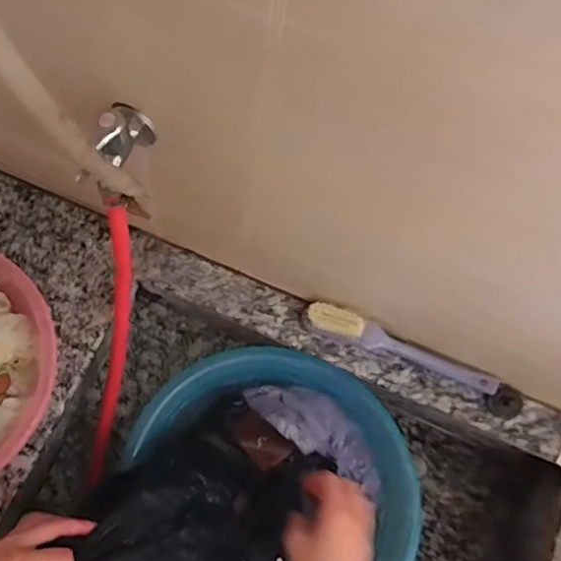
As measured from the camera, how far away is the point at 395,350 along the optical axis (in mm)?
727

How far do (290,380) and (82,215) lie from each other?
0.351 meters

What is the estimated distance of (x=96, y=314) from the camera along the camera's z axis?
0.697 meters

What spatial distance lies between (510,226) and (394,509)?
0.393 metres

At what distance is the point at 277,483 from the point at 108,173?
0.436 meters

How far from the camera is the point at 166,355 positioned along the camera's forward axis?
860 mm

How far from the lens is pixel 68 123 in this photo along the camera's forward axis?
393mm

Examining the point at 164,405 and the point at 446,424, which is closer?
the point at 164,405

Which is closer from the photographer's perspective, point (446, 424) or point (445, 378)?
point (445, 378)

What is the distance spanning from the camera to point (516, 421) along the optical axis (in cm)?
71.8

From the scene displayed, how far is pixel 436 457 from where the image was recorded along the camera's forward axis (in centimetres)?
85.4

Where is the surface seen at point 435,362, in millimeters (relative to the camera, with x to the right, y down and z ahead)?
(173, 97, 723)

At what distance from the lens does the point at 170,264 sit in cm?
73.7

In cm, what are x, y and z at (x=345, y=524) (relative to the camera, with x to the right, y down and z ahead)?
(5.8, 23.0, 56.5)

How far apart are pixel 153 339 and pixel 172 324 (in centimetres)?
3.7

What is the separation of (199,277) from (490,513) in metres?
0.510

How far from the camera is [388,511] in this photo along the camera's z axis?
28.96 inches

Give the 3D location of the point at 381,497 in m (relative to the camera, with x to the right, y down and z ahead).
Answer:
(0.118, 0.268, 0.747)

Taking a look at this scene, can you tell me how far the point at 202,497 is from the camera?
635 millimetres

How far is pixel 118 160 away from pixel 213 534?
0.406 meters
